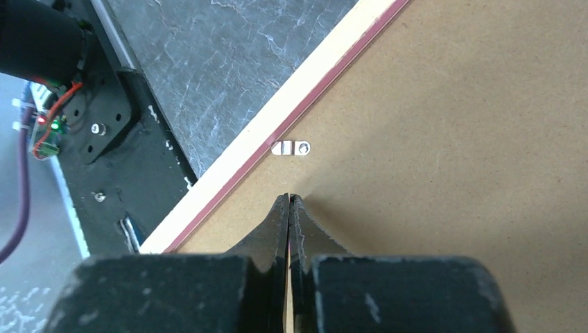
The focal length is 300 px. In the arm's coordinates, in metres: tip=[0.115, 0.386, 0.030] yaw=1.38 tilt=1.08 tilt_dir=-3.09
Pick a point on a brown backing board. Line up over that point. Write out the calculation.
Brown backing board: pixel (442, 171)
Where the gripper would land: (299, 201)
Offset right in the image ≈ 0.070 m
Offset up in the image ≈ 0.012 m
Image right, in the arm's axes = (cos(yaw), sin(yaw)) = (cos(1.38), sin(1.38)) = (0.190, 0.982)
Image up, in the arm's axes = (-sin(yaw), cos(yaw)) = (-0.982, 0.190)
Move = offset right × image right + offset up × image up = 0.070 × (0.190, 0.982) + 0.012 × (-0.982, 0.190) = (0.002, 0.071) m
New position = tip + move = (0.115, 0.386) + (0.002, 0.071) = (0.117, 0.457) m
Length of the move = √(0.002² + 0.071²) = 0.071 m
Lined up before the move (within 0.02 m)? 0.071 ≥ 0.02, so no
